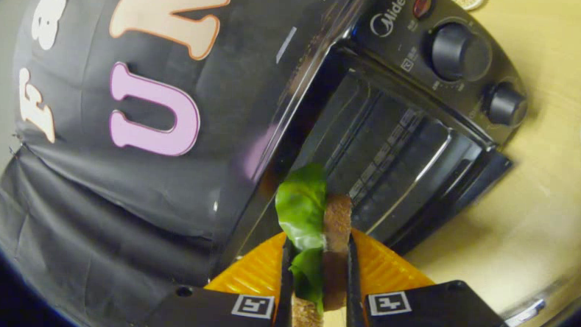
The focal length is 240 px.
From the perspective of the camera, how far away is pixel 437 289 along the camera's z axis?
0.203 ft

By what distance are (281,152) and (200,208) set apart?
31.63 inches

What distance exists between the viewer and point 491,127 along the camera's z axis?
0.426 ft

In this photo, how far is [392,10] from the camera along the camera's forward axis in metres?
0.079

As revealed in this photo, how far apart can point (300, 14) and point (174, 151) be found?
580 mm

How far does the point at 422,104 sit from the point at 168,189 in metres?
0.844

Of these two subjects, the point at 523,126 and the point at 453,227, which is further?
the point at 453,227

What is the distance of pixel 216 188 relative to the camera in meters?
0.798

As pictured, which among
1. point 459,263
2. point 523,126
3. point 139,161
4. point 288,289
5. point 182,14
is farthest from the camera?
point 139,161

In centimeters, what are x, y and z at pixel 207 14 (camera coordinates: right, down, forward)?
(-21.1, -38.6, 43.7)

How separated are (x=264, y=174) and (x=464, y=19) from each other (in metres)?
0.153

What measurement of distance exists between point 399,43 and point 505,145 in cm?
18.4

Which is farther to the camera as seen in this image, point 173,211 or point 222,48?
point 173,211

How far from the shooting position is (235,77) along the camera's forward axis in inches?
22.34

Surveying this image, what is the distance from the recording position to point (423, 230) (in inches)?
8.56

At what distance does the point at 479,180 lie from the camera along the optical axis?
169 millimetres

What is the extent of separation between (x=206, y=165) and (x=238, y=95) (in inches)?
11.26

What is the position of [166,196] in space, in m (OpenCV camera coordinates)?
(-0.448, 0.146, 0.787)

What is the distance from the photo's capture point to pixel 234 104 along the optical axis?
62.1cm

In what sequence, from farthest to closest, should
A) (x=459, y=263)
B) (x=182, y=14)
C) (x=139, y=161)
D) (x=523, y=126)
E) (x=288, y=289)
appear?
(x=139, y=161) > (x=182, y=14) > (x=459, y=263) > (x=523, y=126) > (x=288, y=289)

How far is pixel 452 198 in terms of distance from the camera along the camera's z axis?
0.629 ft

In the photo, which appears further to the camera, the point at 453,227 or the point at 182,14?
the point at 182,14

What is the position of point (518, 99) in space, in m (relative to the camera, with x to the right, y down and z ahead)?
(0.141, -0.041, 0.095)
